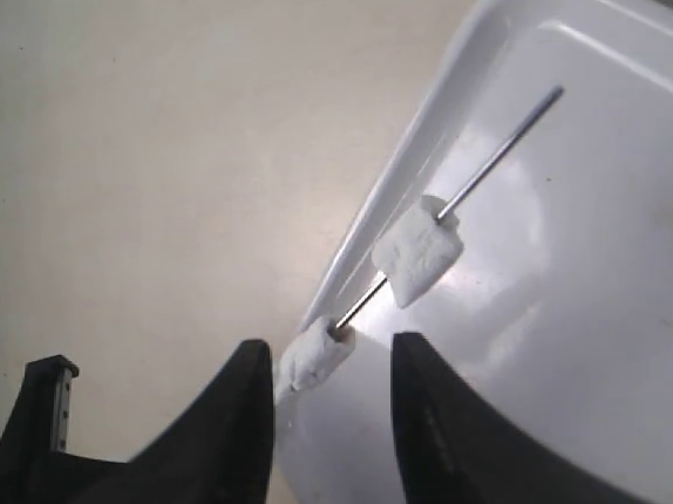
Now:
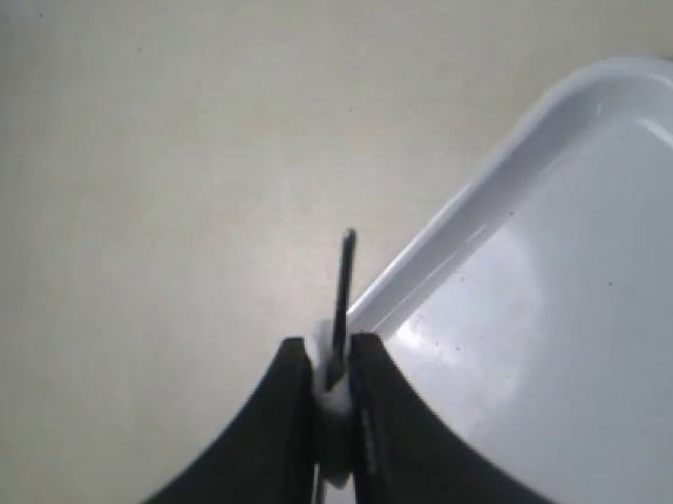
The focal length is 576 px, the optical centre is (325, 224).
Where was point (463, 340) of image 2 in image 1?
hidden
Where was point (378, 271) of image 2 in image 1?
[357, 216]
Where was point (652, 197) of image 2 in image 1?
[570, 92]
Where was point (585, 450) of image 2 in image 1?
[555, 332]
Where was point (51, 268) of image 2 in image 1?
[84, 281]
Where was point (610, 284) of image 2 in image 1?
[549, 180]
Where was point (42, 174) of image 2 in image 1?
[57, 196]
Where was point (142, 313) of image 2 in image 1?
[169, 302]
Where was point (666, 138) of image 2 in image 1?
[573, 35]
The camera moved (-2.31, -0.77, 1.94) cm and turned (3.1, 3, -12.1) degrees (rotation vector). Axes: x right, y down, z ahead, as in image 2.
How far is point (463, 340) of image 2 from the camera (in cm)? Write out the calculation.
Same point in image 1: hidden, so can't triangulate
Depth by eye ≈ 21.4 cm
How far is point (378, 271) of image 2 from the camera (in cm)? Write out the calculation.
Same point in image 1: (357, 216)
Lens distortion: small
Without the rotation = (357, 216) rotated by (-3.1, -3, 12.1) degrees = (325, 251)
Disparity in x = 325 - 378 = -53 px
Pixels from centre = 325 - 325 = 0 px
Depth = (focal length · move right - pixels from centre · move ahead) / disparity = (576 · (-2.31) - 0 · 1.94) / (-53) = (-1330.56 - 0) / (-53) = -1330.56 / (-53) = 25.1 cm
